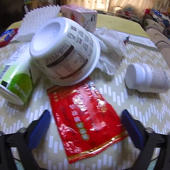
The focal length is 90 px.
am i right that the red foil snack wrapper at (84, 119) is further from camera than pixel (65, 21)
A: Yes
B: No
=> A: Yes
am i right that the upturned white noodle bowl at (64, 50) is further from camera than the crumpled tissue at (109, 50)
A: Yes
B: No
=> B: No
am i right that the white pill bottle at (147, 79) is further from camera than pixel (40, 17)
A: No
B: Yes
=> A: No
